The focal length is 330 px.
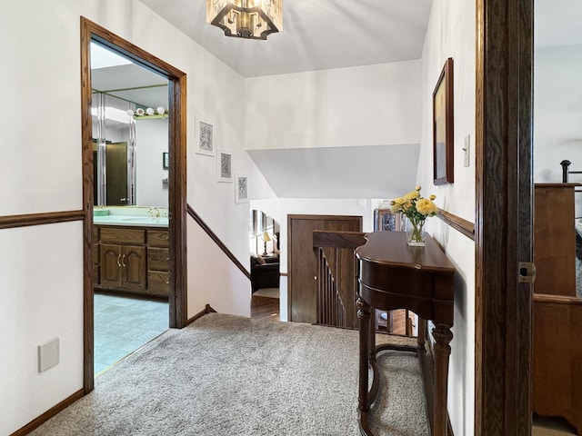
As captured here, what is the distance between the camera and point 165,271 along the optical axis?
12.1 feet

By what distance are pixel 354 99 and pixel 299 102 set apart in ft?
1.94

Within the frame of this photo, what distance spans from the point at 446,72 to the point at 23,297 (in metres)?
2.36

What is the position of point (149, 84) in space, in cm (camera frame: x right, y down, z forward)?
(-174, -164, 399)

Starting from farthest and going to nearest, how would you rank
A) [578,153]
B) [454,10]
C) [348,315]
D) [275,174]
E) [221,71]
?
[348,315] > [275,174] > [221,71] > [578,153] > [454,10]

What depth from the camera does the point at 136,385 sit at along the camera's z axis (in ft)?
6.34

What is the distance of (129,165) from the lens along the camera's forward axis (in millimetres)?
4371

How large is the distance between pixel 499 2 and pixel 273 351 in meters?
2.26

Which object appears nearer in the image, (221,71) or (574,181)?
(574,181)

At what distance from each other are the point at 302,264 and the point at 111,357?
3.74 meters

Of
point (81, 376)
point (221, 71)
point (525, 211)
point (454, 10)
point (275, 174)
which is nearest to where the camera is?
point (525, 211)

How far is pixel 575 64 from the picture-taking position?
2643 millimetres

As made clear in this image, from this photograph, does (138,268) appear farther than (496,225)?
Yes

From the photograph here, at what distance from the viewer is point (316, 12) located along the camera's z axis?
235 cm

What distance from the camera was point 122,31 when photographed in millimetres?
2127

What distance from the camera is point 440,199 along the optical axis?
2088mm

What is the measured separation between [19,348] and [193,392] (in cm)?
89

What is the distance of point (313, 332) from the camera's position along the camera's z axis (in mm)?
2650

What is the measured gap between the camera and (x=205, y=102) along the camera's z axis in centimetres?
305

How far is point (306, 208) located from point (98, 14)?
171 inches

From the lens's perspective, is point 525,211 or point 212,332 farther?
point 212,332

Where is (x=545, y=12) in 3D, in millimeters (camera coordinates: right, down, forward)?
(1788, -1449, 2287)

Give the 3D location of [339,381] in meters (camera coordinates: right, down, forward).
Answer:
(0.30, 0.99, 1.97)
